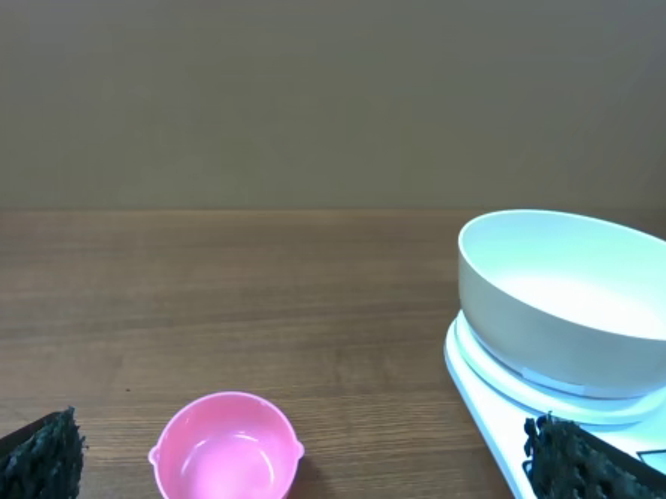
Could you tell me how far to the left or right the scale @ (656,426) is from the fingers? No need to be exact.
21 cm to the right.
how far forward along the gripper's axis is the pink scoop relative to the finger tips
No need to be exact.
Roughly 14 cm.
What distance along the pointing axis separates the jaws from the bowl @ (601,311)? No need to be exact.
Approximately 25 cm.
Determine if the end effector, advanced 30 cm along its pointing direction, would still be short of the scale. True or false?
false
Sideways adjustment for the pink scoop? No need to be exact.
Roughly 5 cm to the left.
Is the bowl @ (601,311) leftward or rightward of the gripper?
Right, I think.
